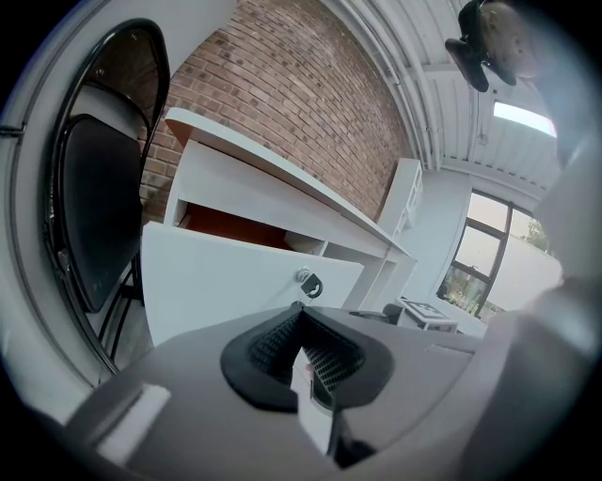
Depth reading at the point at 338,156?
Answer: roughly 39.0 in
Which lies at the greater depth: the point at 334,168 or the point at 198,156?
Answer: the point at 334,168
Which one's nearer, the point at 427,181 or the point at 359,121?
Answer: the point at 359,121
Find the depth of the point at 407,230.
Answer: roughly 90.0 in
